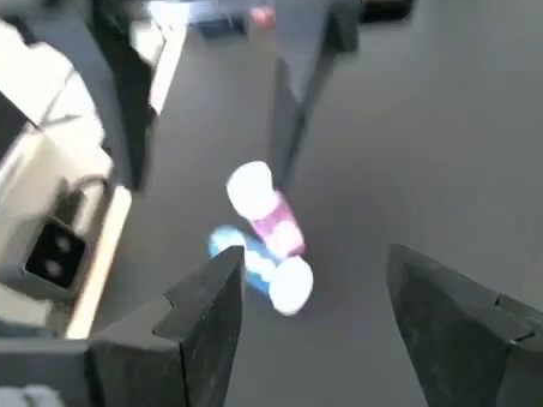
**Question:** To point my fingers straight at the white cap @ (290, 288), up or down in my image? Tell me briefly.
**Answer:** Down, in the camera frame.

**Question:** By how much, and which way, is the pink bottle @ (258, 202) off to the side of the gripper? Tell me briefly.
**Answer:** Around 20 millimeters left.

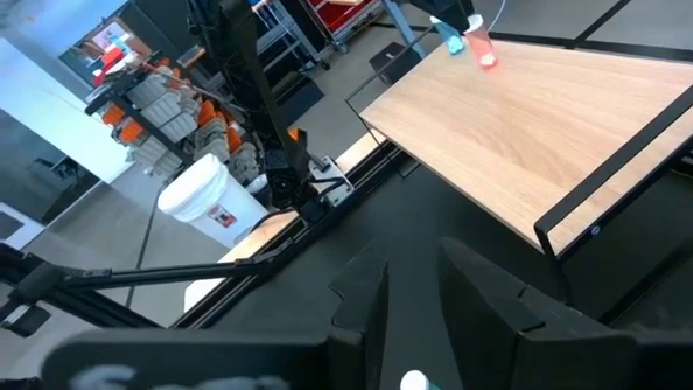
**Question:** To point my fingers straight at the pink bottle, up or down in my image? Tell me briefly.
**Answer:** Up, in the camera frame.

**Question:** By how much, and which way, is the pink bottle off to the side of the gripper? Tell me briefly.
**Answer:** Around 113 millimeters right.

